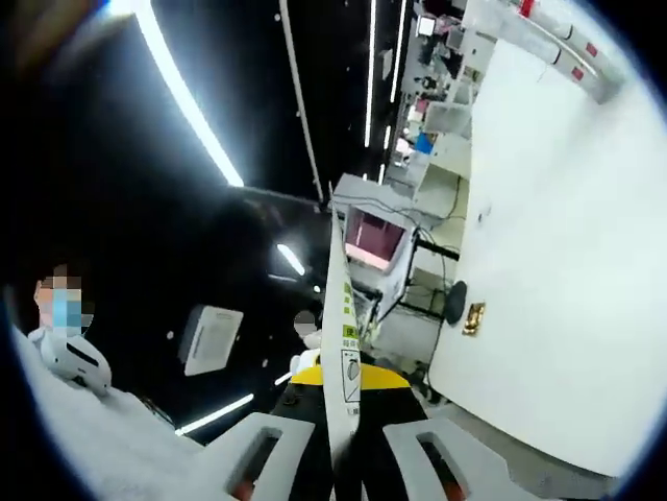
monitor (x, y):
(373, 235)
nearest to cam (the point at (511, 245)|the point at (293, 220)):
point at (511, 245)
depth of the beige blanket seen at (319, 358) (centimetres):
No beige blanket in view.
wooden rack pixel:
No wooden rack in this image.
